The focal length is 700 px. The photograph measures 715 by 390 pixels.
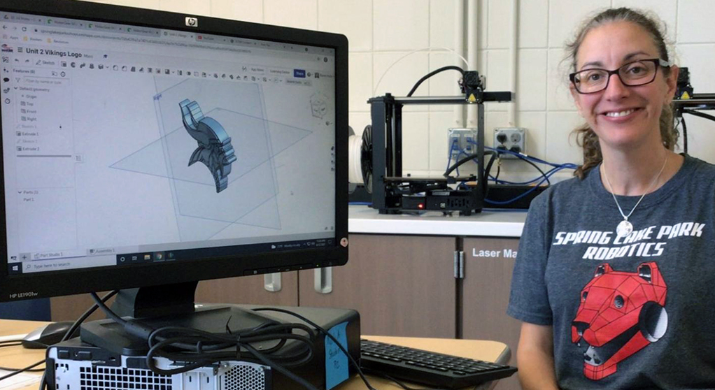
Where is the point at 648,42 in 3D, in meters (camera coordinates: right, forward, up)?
(0.51, 1.21, 0.27)

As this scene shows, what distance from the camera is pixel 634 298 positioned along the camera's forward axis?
45.6 inches

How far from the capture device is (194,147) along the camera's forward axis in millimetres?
819

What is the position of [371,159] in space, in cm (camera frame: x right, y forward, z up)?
(4, 217, 11)

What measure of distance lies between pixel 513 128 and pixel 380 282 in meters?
0.81

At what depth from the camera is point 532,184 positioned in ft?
7.94

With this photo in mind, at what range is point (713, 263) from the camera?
1.12 m

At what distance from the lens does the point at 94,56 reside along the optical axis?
2.49ft

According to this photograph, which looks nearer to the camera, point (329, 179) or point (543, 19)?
point (329, 179)

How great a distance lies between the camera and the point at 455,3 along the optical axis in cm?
249

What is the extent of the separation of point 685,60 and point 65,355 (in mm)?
2204

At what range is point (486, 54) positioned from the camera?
2.49 metres

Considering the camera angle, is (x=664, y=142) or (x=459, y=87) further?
(x=459, y=87)

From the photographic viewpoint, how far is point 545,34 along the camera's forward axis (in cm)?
243

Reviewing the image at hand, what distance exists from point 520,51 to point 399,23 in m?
0.45

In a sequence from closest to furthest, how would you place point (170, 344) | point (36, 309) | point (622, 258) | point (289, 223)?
point (170, 344)
point (289, 223)
point (622, 258)
point (36, 309)

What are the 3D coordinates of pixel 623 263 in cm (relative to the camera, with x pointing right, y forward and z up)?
(46, 118, -12)

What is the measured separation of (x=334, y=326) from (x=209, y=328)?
6.4 inches

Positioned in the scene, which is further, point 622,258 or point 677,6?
point 677,6

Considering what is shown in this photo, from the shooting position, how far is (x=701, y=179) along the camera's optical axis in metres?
1.19

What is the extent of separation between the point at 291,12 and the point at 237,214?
1.98 meters

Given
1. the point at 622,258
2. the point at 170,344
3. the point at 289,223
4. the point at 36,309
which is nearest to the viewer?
the point at 170,344

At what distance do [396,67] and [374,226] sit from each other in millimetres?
834
